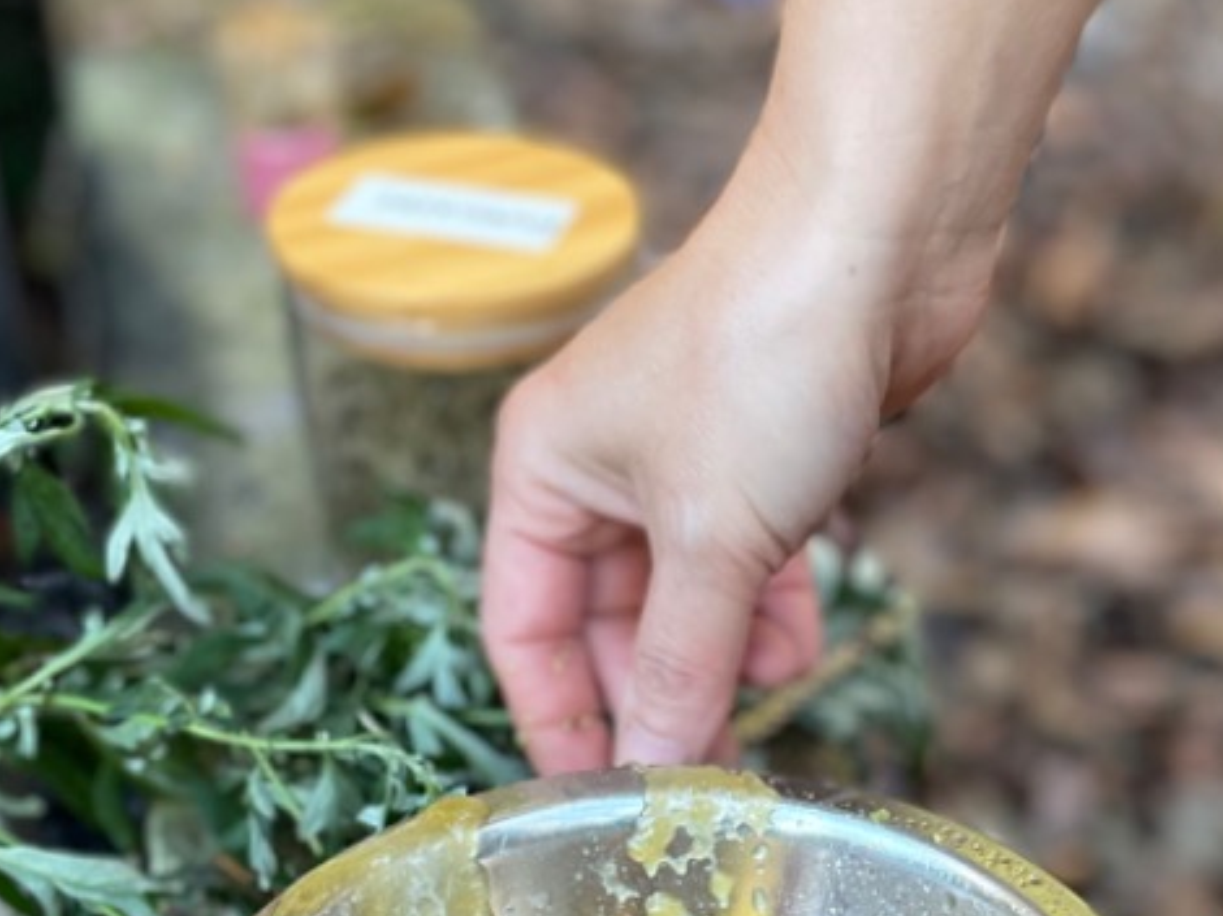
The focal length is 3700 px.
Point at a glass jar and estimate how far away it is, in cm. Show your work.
Position in the image: (438, 297)
Opposite edges: (321, 493), (537, 139)
Span in pixels = √((537 - 321)² + (493 - 139)²) = 415 px
Real span ≈ 8.7 cm
Depth = focal length · real span / span in pixels = 3700 · 8.7 / 415 = 77.6 cm
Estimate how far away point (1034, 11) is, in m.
0.635
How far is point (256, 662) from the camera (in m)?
0.700
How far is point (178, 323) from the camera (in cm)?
97.3
